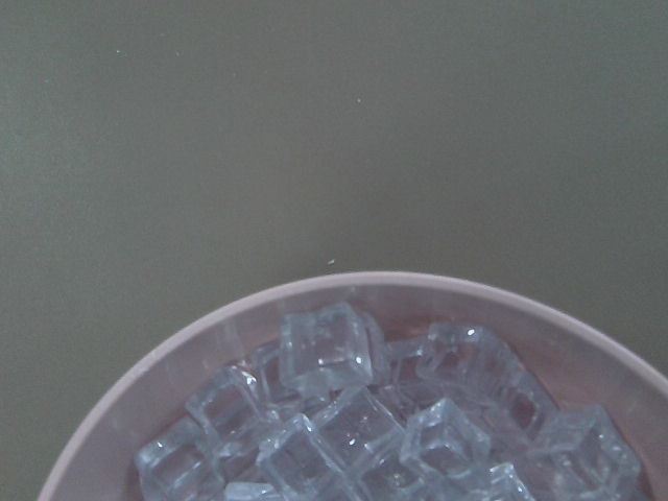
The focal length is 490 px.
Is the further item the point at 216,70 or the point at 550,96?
the point at 216,70

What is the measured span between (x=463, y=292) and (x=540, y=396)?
0.050 m

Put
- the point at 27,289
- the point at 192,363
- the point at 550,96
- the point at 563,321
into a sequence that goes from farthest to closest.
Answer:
the point at 27,289, the point at 550,96, the point at 563,321, the point at 192,363

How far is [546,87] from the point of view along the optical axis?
223 mm

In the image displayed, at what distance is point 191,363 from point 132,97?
167 millimetres

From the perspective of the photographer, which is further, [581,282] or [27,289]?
[27,289]

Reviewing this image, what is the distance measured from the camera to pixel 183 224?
23.8 centimetres

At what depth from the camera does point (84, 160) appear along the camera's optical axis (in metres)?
0.250

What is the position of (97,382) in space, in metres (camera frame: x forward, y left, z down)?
(0.233, 0.114, 0.062)

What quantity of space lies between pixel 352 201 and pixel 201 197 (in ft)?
0.244

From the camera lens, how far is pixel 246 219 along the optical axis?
0.234m

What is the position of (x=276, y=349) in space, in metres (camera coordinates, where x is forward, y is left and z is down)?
(0.157, 0.019, 0.031)

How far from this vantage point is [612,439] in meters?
0.144

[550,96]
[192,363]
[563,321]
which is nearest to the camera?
[192,363]

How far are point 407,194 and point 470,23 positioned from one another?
89 millimetres

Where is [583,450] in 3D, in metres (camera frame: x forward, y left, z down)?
(0.145, -0.075, 0.059)

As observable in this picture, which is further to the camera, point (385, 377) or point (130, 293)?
point (130, 293)

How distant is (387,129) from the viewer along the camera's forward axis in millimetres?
231

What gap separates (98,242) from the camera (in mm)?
243

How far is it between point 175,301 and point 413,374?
126mm

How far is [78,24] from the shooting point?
0.859 feet

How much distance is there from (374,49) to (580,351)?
0.550 feet

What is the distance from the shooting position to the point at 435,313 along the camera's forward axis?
0.497ft
